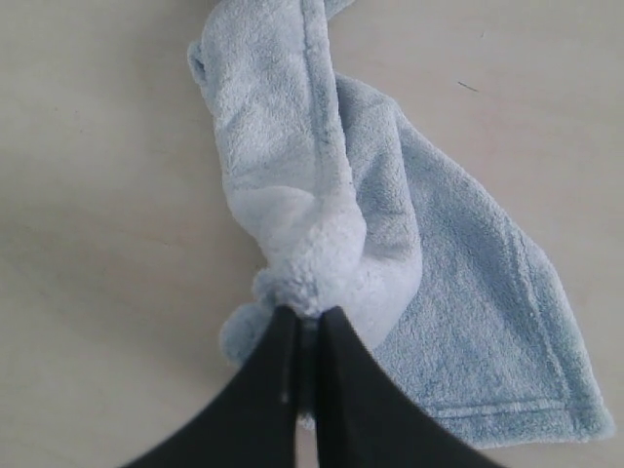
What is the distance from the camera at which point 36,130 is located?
1.551 feet

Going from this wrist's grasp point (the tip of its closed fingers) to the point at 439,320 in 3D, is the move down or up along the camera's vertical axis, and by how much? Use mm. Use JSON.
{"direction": "down", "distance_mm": 36}

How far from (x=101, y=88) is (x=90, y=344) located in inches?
10.32

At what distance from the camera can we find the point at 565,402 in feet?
0.89

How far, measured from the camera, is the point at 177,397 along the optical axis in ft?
1.06

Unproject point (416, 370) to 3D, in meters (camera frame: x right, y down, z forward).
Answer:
(0.064, 0.095, 0.291)

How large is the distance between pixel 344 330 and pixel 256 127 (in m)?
0.23

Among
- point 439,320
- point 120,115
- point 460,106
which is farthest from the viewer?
point 120,115

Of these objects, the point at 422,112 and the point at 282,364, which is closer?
the point at 282,364

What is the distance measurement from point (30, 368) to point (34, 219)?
0.13 m

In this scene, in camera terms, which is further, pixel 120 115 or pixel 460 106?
pixel 120 115

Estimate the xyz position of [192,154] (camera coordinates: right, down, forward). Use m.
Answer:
(-0.104, -0.052, 0.423)

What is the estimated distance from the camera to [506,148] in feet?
1.22

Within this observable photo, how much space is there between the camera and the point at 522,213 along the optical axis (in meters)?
0.34

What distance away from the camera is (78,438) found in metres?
0.32

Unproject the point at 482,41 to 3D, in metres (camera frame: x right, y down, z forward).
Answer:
(0.151, -0.151, 0.427)

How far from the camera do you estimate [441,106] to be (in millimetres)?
401

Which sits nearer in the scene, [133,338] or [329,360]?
[329,360]

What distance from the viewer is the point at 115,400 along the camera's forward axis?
0.33 metres

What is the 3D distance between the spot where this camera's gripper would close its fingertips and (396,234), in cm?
20.1

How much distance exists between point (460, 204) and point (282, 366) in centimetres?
26.6

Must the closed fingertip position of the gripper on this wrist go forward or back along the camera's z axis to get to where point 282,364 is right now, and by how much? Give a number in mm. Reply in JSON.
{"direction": "back", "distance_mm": 33}

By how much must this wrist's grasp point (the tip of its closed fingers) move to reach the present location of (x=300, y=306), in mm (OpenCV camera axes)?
(-2, -9, -5)

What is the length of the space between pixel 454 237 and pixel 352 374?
0.26 m

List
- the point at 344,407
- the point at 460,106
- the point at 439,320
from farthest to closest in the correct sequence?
the point at 460,106 → the point at 439,320 → the point at 344,407

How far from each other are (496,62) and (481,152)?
3.70 inches

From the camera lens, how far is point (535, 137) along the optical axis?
37.1cm
